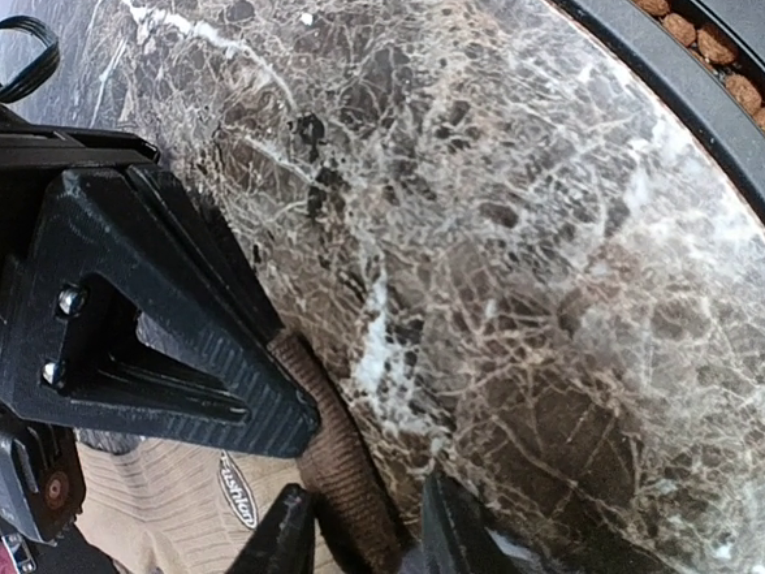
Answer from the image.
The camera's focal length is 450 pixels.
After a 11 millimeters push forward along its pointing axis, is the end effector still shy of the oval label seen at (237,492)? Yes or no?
yes

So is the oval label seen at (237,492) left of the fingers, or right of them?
left

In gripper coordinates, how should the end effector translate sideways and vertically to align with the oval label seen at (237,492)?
left by 43 millimeters, down by 36 millimeters

